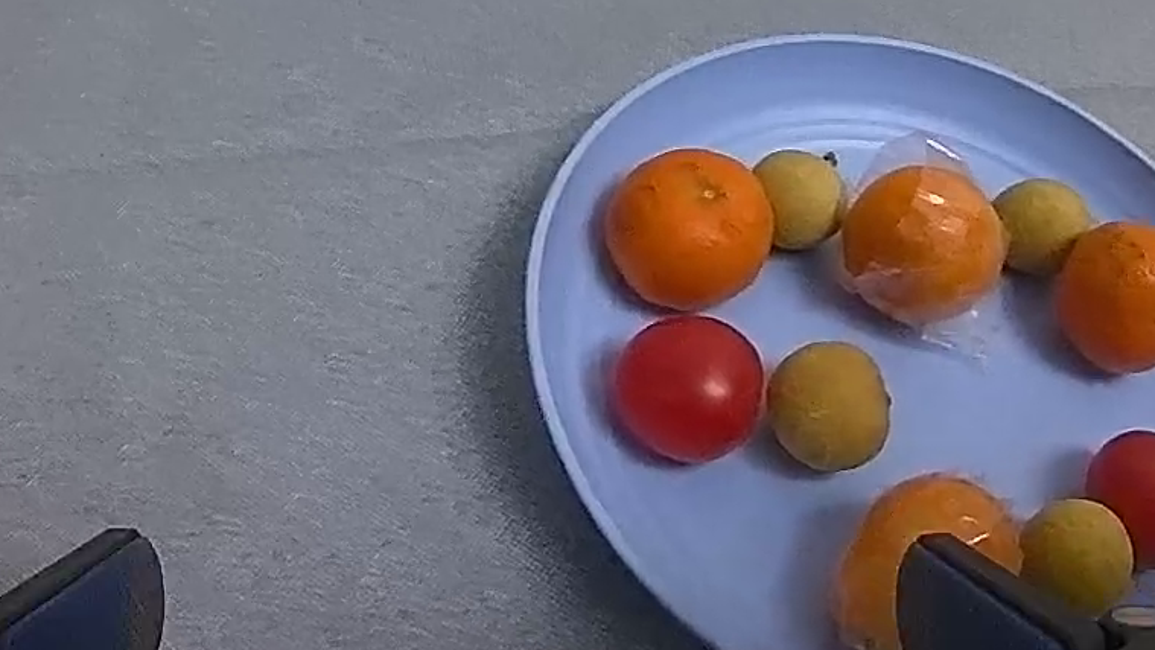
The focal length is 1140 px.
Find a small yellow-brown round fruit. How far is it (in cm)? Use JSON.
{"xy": [798, 200], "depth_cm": 27.4}
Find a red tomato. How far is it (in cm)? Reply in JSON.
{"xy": [691, 387], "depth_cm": 23.4}
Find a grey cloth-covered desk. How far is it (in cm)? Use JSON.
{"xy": [113, 197], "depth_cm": 27.4}
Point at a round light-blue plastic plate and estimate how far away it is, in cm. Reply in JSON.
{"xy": [889, 82], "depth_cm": 30.7}
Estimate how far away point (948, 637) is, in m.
0.121
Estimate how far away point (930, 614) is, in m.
0.127
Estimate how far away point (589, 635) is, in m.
0.219
